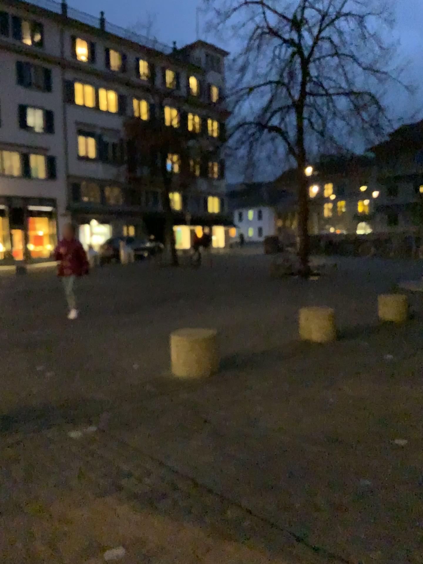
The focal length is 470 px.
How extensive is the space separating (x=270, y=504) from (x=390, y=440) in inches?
47.5

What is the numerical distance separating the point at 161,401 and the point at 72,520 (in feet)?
5.81

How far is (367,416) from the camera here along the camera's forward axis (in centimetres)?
367

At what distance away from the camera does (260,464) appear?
2.88 meters

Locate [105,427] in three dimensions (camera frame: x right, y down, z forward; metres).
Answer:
(-0.76, 1.10, 3.44)

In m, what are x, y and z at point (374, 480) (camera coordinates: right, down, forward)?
(0.94, 1.17, 2.70)

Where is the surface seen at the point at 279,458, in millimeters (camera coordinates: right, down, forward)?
(435, 1147, 2971)

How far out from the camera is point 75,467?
111 inches

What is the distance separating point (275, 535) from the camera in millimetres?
2191

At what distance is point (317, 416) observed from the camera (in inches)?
145

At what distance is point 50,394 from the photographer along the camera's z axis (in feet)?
13.6

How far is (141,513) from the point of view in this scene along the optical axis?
7.70ft

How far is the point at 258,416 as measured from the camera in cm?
369

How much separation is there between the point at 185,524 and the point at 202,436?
1.06 m

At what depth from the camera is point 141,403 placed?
3.98 m
